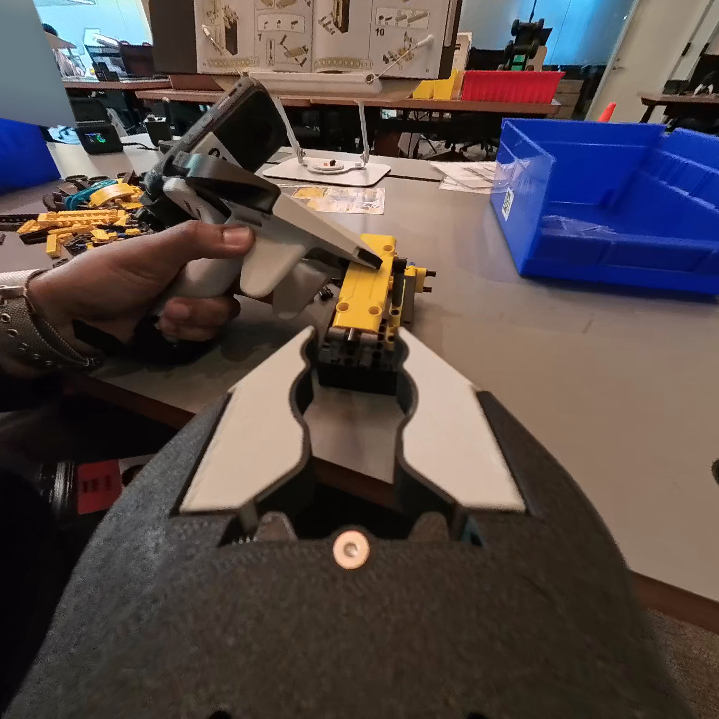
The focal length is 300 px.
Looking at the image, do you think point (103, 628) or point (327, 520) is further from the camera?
point (327, 520)

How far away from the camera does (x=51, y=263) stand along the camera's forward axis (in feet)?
1.05

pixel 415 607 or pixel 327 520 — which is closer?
pixel 415 607

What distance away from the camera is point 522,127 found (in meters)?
0.43

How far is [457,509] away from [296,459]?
37 millimetres

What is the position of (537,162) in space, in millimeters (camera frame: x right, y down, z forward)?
(163, -180, 276)

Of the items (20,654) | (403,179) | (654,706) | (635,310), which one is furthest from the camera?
(403,179)

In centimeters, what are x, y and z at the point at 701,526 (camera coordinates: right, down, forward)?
(16.1, 7.9, 14.2)

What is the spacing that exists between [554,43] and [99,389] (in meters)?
7.30

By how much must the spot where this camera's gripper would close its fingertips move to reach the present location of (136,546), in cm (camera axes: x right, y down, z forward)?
(-4.1, 4.9, -9.7)

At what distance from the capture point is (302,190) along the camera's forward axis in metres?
0.52

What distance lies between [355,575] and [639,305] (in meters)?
0.36

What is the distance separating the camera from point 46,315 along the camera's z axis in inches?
6.67

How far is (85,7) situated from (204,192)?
243.47 inches

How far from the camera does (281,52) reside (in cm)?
44.0

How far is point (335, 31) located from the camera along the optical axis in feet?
1.36

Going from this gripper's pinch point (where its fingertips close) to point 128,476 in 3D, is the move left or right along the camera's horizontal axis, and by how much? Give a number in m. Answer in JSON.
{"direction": "left", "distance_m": 0.161}

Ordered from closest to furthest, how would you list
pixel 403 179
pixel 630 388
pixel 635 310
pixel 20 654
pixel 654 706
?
pixel 654 706 → pixel 20 654 → pixel 630 388 → pixel 635 310 → pixel 403 179

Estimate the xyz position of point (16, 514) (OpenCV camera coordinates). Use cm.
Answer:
(-17.6, 8.0, 15.4)

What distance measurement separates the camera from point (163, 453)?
0.07 m

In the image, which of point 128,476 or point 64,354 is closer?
point 64,354

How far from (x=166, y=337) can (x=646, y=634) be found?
24.0 centimetres

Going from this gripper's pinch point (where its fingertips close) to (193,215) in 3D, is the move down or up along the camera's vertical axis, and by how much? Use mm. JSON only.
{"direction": "up", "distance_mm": 83}

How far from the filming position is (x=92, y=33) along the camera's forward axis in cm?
353.5

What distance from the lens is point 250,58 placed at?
0.45 metres

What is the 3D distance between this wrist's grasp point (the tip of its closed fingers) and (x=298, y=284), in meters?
0.08

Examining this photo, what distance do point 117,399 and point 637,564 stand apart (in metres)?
0.30
